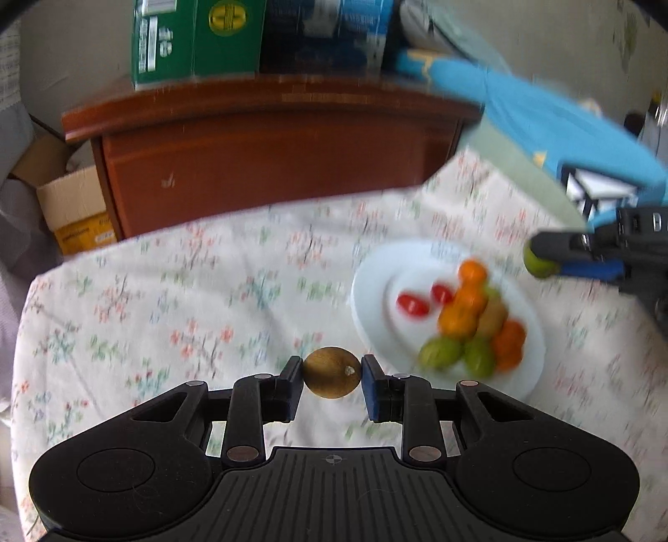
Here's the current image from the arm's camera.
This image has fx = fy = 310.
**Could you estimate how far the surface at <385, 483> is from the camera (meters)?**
~0.05 m.

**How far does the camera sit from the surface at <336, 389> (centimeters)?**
~14 cm.

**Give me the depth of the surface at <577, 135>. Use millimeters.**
~242 mm.

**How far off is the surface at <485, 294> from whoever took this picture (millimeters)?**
~278 mm.

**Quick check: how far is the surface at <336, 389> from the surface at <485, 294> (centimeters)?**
~21 cm.

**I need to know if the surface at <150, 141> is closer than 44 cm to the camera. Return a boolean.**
True

